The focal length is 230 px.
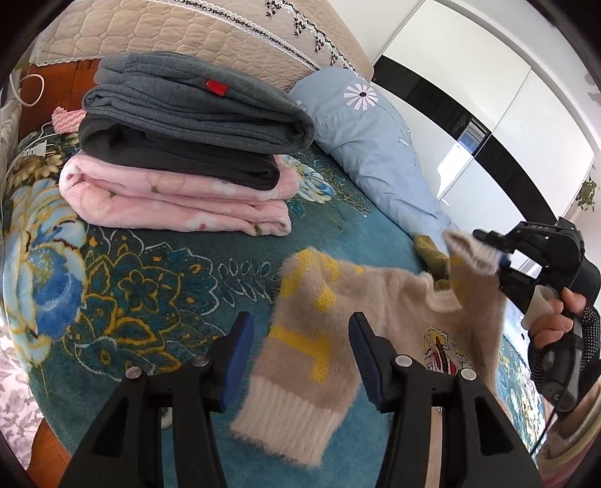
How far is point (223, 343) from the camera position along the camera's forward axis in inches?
3.46

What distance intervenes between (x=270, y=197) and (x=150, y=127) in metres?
0.165

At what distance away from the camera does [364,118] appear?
67.2 centimetres

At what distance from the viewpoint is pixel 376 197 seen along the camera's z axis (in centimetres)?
66.4

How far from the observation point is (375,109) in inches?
26.88

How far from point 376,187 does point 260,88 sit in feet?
1.872

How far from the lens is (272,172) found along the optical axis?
0.257 metres

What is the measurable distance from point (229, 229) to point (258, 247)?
0.041 meters

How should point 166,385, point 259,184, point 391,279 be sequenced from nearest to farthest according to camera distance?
point 166,385 → point 259,184 → point 391,279

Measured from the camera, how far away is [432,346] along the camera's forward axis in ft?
0.954

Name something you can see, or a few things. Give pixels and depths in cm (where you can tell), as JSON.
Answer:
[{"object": "fuzzy beige sweater", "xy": [394, 300], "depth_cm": 30.5}, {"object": "light blue flowered pillow", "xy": [368, 138], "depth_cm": 66.3}, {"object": "mustard knit garment", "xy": [431, 255], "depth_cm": 47.9}, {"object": "quilted beige headboard cover", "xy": [187, 29]}, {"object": "teal floral bedspread", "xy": [150, 270], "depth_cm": 17.4}]

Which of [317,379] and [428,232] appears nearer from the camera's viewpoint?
[317,379]

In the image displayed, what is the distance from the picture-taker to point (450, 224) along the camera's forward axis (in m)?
0.897

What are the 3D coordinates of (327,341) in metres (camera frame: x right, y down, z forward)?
(0.023, 0.070, 0.185)

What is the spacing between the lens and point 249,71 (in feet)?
1.699

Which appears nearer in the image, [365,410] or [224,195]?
[365,410]

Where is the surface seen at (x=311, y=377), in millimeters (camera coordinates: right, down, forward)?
(10, 98, 172)

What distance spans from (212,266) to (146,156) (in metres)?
0.135
